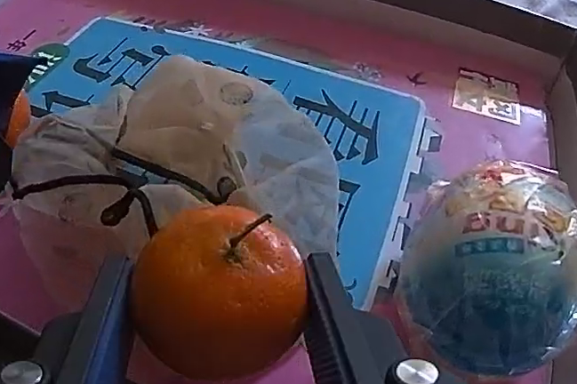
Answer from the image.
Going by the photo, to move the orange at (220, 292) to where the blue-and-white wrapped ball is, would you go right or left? Right
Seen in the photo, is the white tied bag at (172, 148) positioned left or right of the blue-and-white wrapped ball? Left
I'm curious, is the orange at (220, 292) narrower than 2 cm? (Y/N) N
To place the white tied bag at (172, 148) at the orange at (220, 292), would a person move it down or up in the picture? Down
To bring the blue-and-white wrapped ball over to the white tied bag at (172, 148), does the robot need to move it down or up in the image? Up
